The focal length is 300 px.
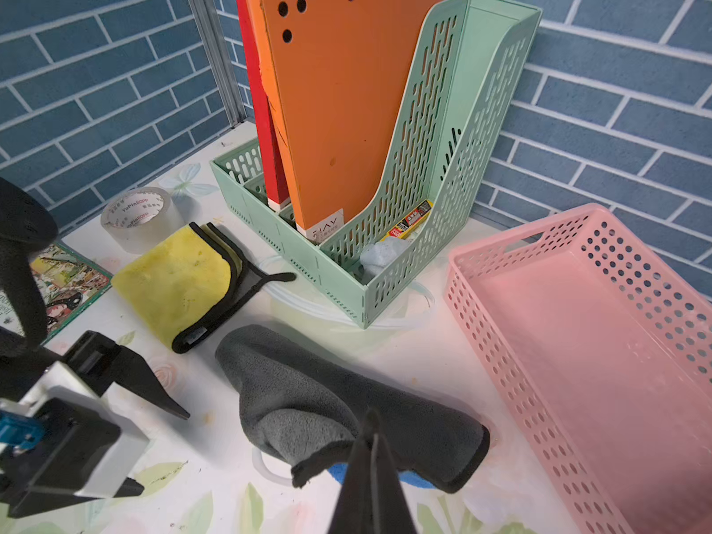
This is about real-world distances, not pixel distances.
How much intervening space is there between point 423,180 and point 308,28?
29.2cm

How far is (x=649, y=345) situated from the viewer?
0.385 m

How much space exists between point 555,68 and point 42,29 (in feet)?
2.262

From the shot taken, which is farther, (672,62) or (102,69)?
(102,69)

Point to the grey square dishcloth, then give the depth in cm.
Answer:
(324,406), 29.6 cm

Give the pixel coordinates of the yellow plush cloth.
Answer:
[172, 277]

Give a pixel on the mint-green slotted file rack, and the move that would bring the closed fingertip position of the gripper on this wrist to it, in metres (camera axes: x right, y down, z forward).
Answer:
(481,152), offset (0.160, -0.190, 0.294)

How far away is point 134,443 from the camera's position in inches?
7.04

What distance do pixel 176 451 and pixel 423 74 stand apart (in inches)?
18.82

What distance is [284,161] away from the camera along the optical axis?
1.040ft

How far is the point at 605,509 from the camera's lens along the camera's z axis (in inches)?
9.27

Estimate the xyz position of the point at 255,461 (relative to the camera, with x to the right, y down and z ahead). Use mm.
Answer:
(-107, 194, 317)

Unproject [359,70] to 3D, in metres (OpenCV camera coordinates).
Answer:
(0.004, -0.178, 0.297)

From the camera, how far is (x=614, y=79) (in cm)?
34.2

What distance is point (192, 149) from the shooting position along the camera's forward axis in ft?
2.264

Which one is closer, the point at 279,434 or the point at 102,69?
the point at 279,434

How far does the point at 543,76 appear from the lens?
0.377m

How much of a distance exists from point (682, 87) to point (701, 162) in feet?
0.288

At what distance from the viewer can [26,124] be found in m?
0.463

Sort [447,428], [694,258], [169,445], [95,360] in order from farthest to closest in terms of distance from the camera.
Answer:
[694,258], [169,445], [447,428], [95,360]
